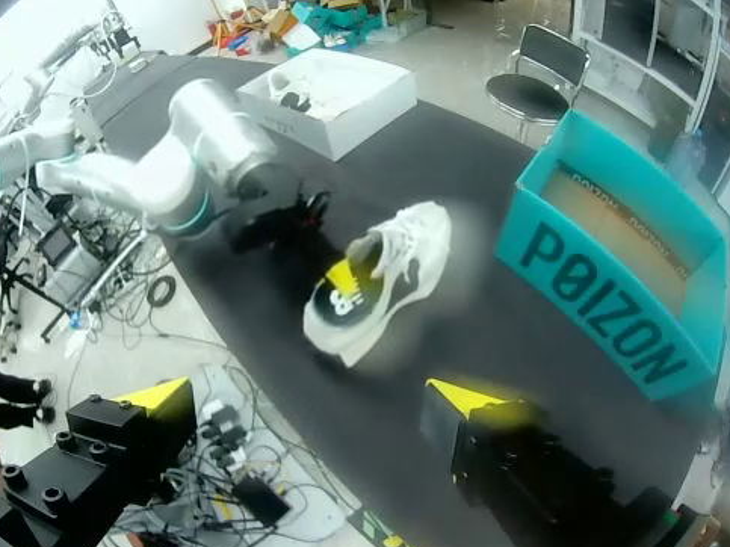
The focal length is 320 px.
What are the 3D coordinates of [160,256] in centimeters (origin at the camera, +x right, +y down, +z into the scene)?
(-117.4, -10.1, 158.0)

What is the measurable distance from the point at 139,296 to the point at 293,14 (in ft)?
10.325

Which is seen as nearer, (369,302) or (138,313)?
(369,302)

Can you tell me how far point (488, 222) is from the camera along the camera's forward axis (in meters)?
0.526

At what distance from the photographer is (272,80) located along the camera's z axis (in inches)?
27.68

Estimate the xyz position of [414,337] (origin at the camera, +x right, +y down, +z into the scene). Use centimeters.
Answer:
(7.2, 9.0, 44.6)

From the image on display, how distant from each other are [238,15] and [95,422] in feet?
18.491

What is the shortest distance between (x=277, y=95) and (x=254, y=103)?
0.202 feet

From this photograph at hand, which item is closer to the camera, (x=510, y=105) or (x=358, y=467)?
(x=358, y=467)

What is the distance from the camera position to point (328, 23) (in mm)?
2524

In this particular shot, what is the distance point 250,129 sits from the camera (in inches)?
14.15

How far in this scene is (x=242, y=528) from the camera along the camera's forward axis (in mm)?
761

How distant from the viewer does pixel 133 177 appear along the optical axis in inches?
13.41

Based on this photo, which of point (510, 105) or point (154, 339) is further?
point (154, 339)

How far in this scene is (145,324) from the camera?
4.518ft

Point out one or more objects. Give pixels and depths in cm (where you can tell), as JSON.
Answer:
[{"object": "trainer", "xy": [377, 281], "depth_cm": 38.3}, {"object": "teal box", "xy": [612, 266]}]

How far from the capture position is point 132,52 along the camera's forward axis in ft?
3.351

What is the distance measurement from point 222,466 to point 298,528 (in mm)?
349
